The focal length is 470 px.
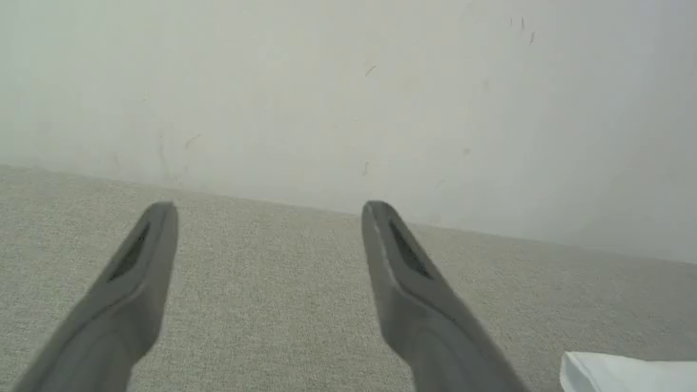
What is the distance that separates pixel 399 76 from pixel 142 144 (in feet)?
1.076

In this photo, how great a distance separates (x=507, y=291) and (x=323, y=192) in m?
0.300

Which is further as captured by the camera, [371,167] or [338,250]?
[371,167]

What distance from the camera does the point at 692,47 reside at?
0.597m

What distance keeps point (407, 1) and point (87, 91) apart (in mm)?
384

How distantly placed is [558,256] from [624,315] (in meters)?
0.080

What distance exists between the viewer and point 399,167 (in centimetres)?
63.1

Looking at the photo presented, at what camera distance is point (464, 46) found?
549 mm

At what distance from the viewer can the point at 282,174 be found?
609 mm

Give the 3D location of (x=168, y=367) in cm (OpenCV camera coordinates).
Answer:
(-9.5, 9.1, 24.7)

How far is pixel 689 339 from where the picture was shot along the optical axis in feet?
1.256

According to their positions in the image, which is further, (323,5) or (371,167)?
(371,167)

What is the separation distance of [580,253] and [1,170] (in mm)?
550

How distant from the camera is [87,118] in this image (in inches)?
20.86

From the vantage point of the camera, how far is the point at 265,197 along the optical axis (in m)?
0.624

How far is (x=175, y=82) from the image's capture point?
0.521 metres

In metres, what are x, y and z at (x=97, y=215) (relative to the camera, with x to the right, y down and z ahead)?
(-0.202, 0.017, 0.359)

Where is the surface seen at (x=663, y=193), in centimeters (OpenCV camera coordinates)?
(44.8, -0.6, 72.4)

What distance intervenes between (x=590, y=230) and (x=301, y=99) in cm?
47.6

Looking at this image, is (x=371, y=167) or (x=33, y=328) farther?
(x=371, y=167)

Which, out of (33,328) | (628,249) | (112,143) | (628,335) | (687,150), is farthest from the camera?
(628,249)

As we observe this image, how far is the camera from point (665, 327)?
1.282 feet

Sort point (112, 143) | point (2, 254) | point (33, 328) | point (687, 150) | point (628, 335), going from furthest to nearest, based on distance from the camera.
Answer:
point (687, 150), point (112, 143), point (628, 335), point (2, 254), point (33, 328)
